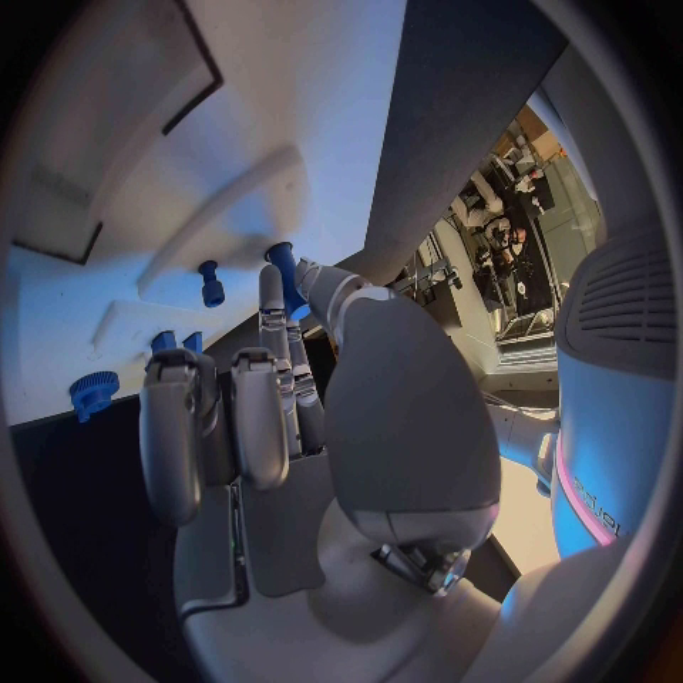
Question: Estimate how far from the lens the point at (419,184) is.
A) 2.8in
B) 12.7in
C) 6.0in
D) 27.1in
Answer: C) 6.0in

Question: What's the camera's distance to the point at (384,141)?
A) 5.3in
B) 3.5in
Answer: B) 3.5in

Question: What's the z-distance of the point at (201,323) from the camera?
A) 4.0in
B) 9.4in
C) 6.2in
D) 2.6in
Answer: C) 6.2in

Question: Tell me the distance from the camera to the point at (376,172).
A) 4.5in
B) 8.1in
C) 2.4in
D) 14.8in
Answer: A) 4.5in

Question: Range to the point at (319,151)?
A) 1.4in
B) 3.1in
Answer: B) 3.1in

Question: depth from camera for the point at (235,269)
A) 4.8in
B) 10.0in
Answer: A) 4.8in

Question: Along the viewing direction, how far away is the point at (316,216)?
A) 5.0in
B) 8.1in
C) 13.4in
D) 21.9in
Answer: A) 5.0in

